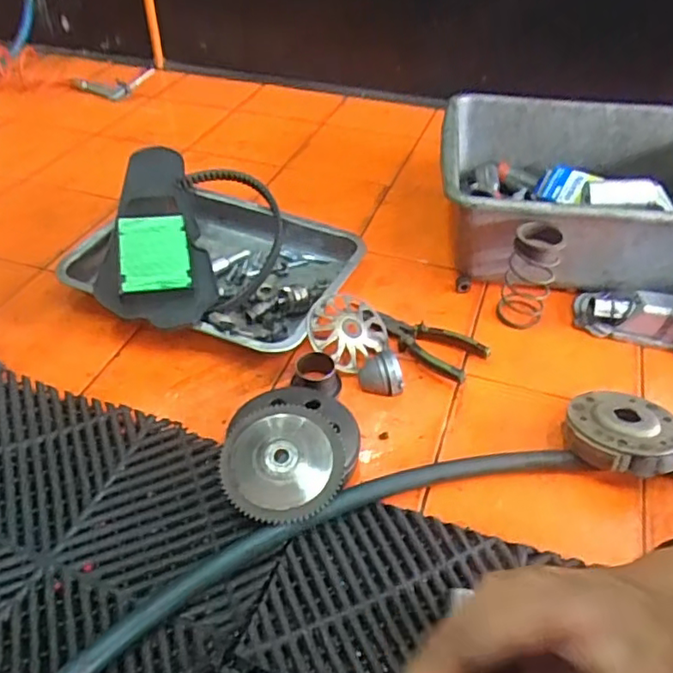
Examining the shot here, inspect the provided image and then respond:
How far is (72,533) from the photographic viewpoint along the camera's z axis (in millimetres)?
560

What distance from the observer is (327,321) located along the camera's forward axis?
71.9 centimetres

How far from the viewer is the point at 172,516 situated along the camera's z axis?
57.5 cm

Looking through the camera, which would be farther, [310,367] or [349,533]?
[310,367]

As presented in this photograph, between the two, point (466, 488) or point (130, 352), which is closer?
point (466, 488)

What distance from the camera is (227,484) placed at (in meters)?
0.568

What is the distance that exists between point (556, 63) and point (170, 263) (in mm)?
773

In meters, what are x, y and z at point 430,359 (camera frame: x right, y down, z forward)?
(0.110, 0.027, 0.710)

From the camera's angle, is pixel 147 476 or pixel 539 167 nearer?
pixel 147 476

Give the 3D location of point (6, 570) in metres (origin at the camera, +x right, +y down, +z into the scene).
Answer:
(-0.291, 0.206, 0.533)

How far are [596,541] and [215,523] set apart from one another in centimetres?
36.1

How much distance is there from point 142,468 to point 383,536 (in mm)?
249

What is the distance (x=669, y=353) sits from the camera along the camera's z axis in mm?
718

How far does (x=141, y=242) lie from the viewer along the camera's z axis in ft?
2.435

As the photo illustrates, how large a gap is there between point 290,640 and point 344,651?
0.045 metres

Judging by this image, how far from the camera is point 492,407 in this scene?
654mm

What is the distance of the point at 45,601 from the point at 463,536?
0.369m

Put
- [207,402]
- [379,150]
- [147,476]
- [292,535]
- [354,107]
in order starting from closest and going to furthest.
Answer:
[292,535] → [147,476] → [207,402] → [379,150] → [354,107]

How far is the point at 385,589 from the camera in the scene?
527 millimetres

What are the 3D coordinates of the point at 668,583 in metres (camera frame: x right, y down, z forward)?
(0.146, 0.109, 0.267)

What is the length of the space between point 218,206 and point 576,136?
1.844 ft

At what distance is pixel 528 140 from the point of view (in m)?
0.942

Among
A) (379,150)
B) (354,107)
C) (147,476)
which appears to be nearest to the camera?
(147,476)
